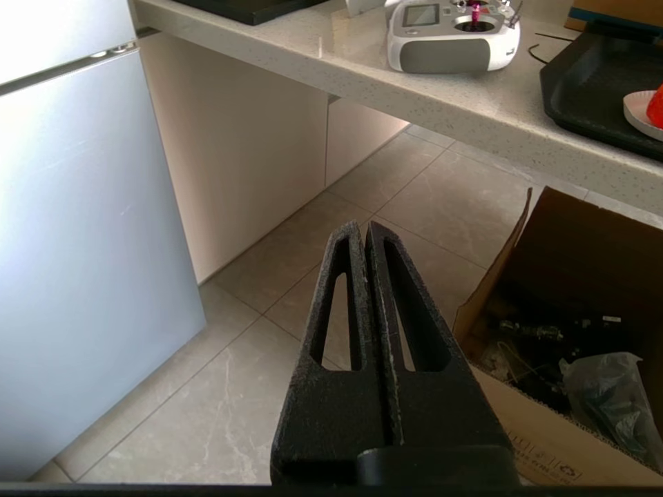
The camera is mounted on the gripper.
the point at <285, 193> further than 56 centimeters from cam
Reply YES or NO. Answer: YES
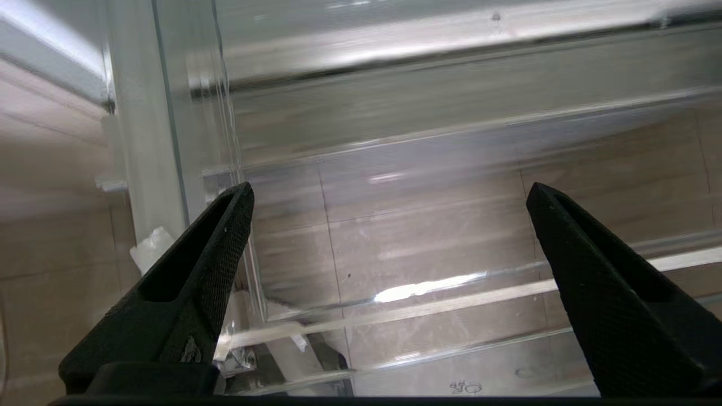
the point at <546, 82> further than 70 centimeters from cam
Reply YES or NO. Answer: NO
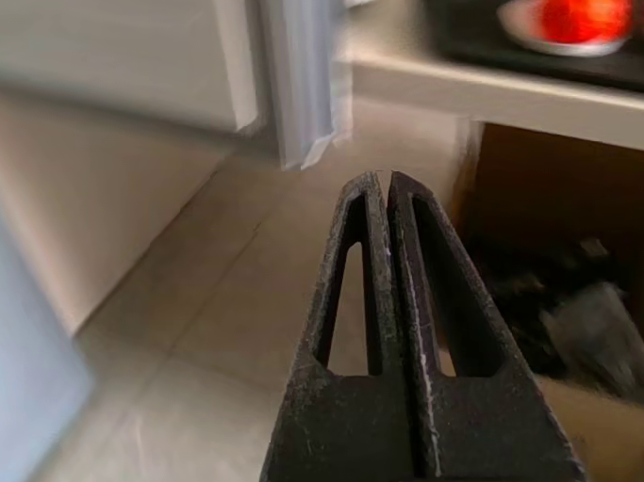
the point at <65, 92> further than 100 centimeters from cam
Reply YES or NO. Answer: NO
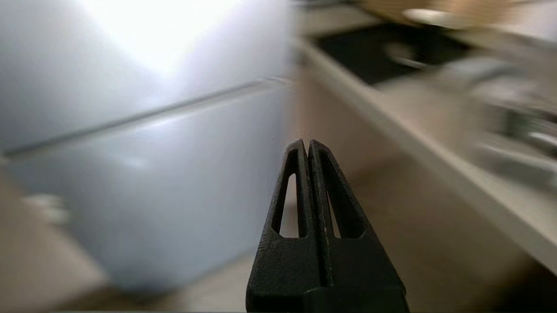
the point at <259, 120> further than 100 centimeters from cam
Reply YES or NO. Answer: NO
